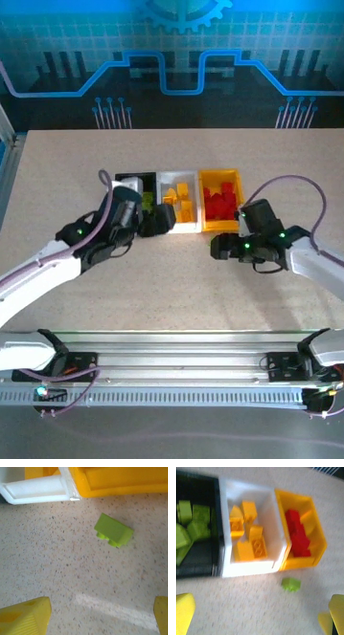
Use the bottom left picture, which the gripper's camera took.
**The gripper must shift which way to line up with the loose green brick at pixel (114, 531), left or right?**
The answer is right.

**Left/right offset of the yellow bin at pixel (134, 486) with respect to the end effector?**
I'd say 1.1 inches right.

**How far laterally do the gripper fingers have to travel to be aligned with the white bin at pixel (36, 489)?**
Best guess: 3.0 inches left.

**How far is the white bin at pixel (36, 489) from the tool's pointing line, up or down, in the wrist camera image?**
Jog 2.7 inches up.

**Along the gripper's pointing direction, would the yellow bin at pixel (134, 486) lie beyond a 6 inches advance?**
No

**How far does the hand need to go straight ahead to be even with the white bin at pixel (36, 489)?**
Roughly 4.3 inches.

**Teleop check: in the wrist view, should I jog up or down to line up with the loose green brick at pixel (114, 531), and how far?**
Looks like 1.2 inches up.

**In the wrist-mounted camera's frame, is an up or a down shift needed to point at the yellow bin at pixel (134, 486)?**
The answer is up.

